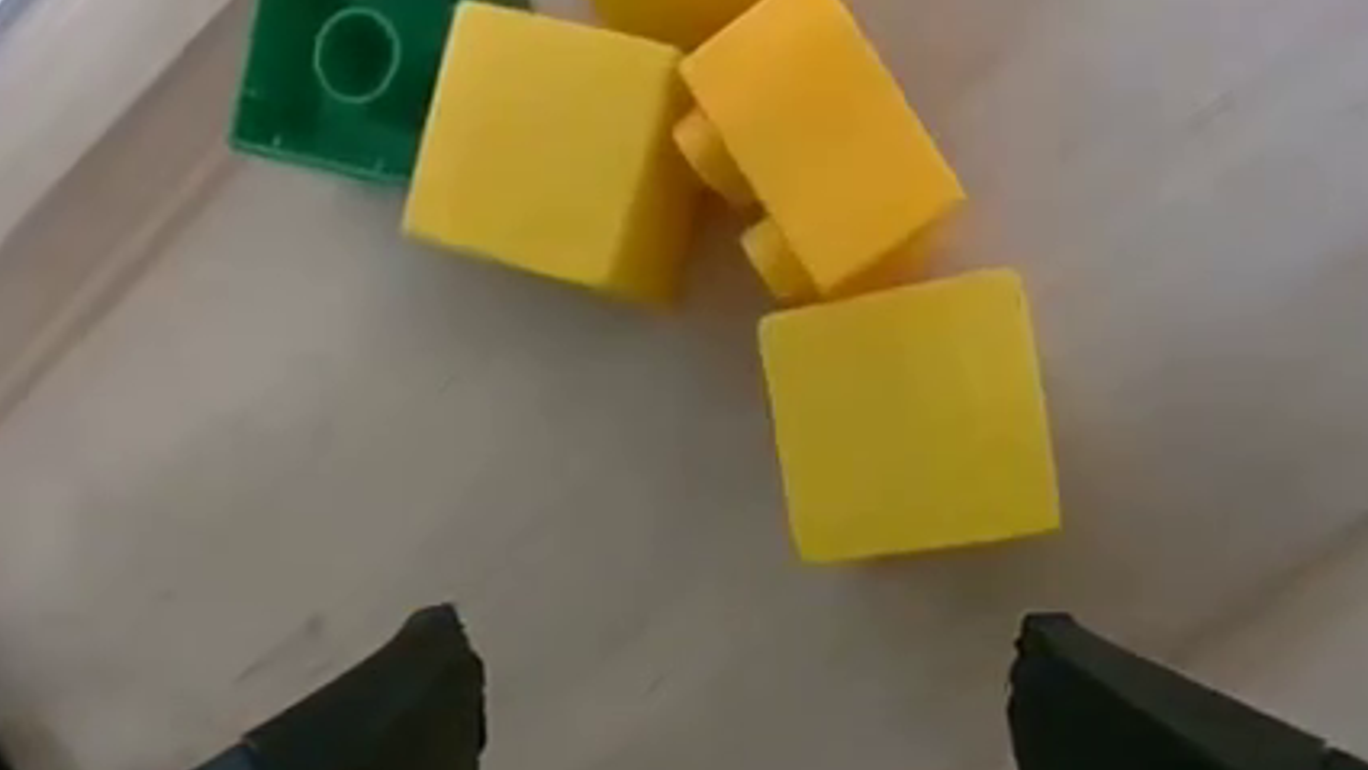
(1) How far should the yellow cube at pixel (552, 178) move left/right, up/down and forward/back, in the camera's frame, to reach where the small yellow block at pixel (909, 404) is? (in m)
Solution: right 0.041 m / down 0.028 m / back 0.008 m
(2) The gripper's maximum opening is 0.07 m. Is the small yellow block at pixel (909, 404) too wide to go between the fingers?
Solution: no
